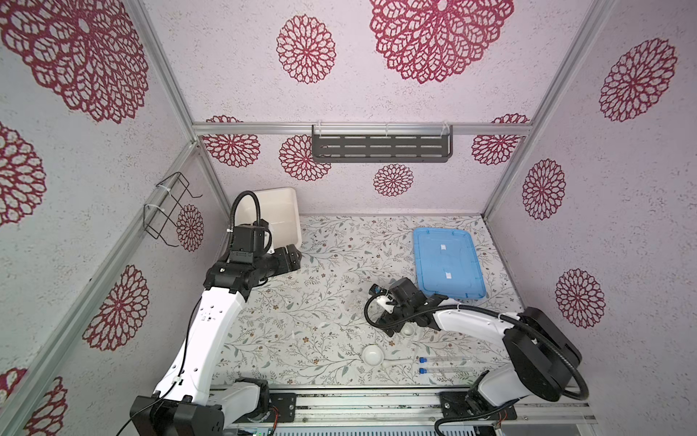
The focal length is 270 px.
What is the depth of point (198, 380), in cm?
39.9
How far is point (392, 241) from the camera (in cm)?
115.4
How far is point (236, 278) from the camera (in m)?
0.500
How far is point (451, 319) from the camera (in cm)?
59.1
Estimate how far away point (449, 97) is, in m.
0.885
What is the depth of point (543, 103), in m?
0.882
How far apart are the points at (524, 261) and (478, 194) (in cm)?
34.6
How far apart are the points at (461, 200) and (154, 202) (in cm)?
117.4
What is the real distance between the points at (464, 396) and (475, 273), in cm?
44.8
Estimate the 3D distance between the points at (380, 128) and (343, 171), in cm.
24.3
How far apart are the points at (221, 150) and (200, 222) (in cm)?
28.8
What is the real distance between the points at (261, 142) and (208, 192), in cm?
32.7
